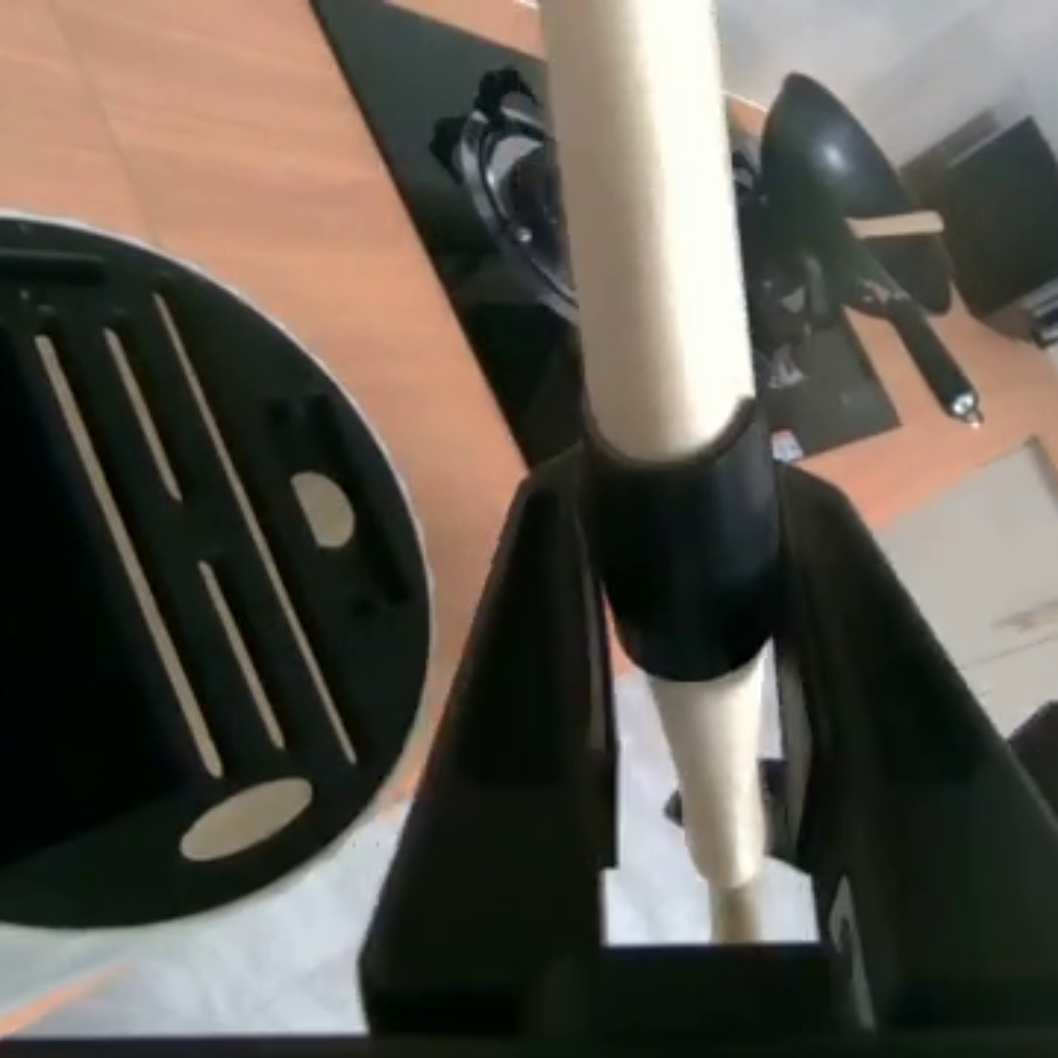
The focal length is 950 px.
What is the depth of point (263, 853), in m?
0.165
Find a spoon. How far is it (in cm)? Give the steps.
Position in the image: (248, 827)
Opposite edges: (181, 851), (310, 787)
Size in pixels = sqrt((310 - 181)^2 + (851 - 787)^2) = 144 px
Physical size ≈ 2.5 cm
Depth = focal length * physical size / size in pixels = 950 * 2.5 / 144 = 16.5 cm
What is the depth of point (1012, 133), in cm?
152.6
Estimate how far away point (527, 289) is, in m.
0.664
